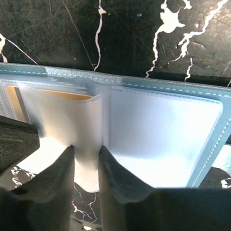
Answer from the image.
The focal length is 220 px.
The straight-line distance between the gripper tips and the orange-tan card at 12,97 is fifty-nine millimetres.
